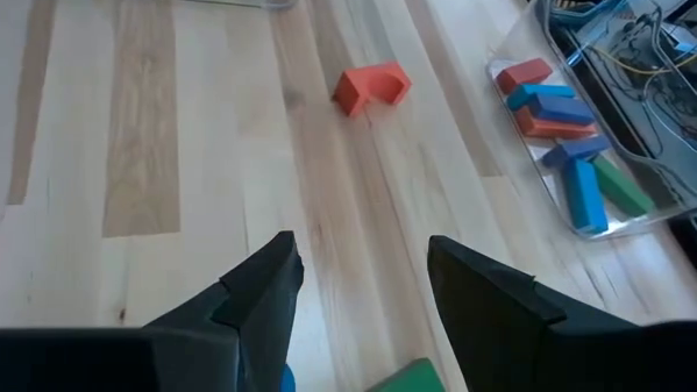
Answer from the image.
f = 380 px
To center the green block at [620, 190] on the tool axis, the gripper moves 28.1 cm right and 8.5 cm down.
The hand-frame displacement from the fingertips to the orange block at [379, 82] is 3.1 cm right, 2.1 cm up and 26.1 cm forward.
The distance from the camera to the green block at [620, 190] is 38.2 cm.
